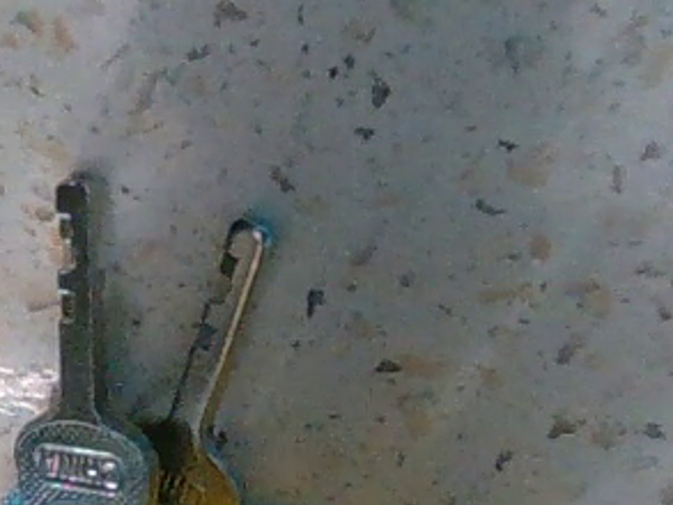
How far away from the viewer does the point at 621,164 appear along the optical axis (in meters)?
0.07

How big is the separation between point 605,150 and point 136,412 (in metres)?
0.05

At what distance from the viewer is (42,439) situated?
81 millimetres

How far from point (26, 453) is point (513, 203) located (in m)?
0.05

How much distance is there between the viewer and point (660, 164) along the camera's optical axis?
0.246 feet

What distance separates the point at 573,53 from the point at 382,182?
0.058 ft

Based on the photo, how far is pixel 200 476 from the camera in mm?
84

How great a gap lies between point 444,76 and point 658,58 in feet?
0.05

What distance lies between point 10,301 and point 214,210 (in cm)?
2.2

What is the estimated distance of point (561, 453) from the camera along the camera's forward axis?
84mm

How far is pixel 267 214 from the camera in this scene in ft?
0.26

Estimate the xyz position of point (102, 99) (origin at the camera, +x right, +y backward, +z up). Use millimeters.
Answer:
(-20, -75, 13)

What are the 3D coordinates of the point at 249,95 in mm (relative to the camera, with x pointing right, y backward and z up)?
(-7, -74, 13)

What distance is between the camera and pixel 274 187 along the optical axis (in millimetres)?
77

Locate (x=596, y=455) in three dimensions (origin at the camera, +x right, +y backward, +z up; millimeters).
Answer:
(24, -83, -19)

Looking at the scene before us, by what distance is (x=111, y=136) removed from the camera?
7.6cm

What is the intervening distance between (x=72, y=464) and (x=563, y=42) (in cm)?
5.6

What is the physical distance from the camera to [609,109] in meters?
0.07
